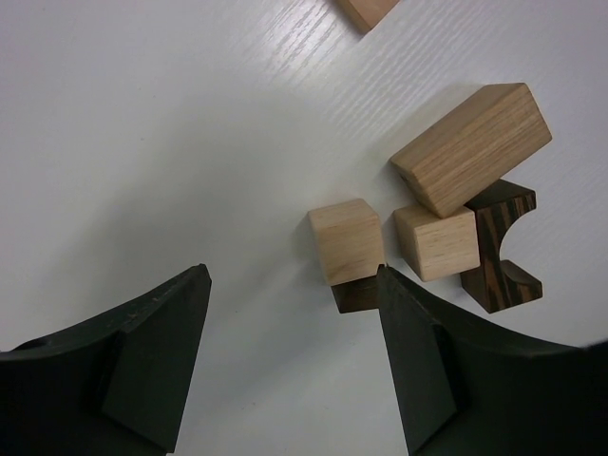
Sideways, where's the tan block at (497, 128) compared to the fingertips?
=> It comes to 9 centimeters to the right.
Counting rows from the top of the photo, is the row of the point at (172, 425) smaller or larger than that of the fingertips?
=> The row number is larger for the point at (172, 425).
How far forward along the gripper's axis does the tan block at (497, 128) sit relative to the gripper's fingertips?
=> Around 5 centimeters to go.
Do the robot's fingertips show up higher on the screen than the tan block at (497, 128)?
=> No.
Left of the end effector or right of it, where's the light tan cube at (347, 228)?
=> Right.
